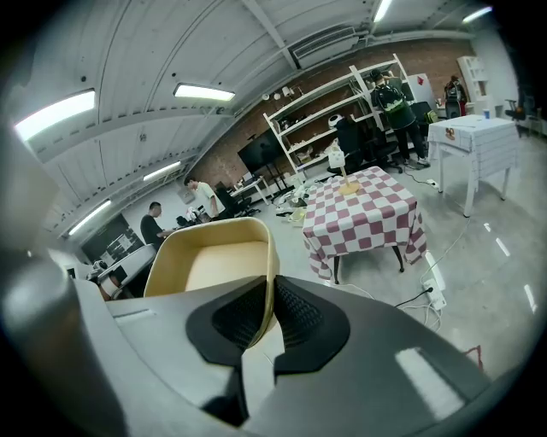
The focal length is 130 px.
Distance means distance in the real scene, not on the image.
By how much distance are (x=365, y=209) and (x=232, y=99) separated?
3.594 m

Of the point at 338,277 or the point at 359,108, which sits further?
the point at 359,108

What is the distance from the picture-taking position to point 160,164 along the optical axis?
2.793 metres

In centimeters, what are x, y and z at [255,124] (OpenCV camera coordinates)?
(-51.1, -239.1, 298.9)

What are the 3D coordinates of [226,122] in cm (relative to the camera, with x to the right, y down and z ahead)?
(-137.6, -262.1, 309.0)

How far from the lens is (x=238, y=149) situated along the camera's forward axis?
3.541m

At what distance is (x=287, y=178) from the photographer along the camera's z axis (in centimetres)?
356.2

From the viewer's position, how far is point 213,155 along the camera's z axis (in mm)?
3943

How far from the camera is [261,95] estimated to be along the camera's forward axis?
2441mm

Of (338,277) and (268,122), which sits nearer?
(338,277)

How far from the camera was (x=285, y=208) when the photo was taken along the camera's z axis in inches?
97.95

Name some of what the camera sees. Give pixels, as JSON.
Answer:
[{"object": "container", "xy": [214, 265]}]

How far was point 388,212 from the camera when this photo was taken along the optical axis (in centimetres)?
48.2

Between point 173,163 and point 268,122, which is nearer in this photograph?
point 268,122

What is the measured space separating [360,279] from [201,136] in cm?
480.4

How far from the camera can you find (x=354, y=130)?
5.445 feet

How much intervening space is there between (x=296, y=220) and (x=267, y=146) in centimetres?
203.5

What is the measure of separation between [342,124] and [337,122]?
0.116m
